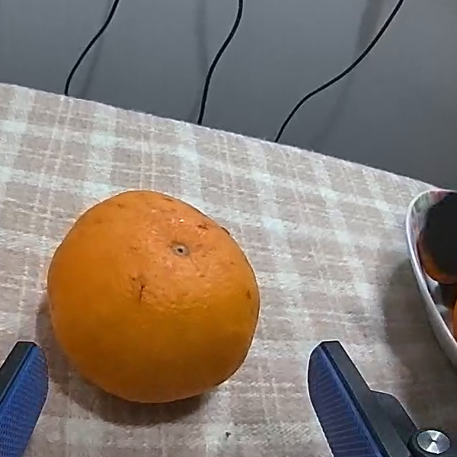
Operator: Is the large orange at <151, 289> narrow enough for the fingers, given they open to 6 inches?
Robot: Yep.
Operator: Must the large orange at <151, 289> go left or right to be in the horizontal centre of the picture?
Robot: right
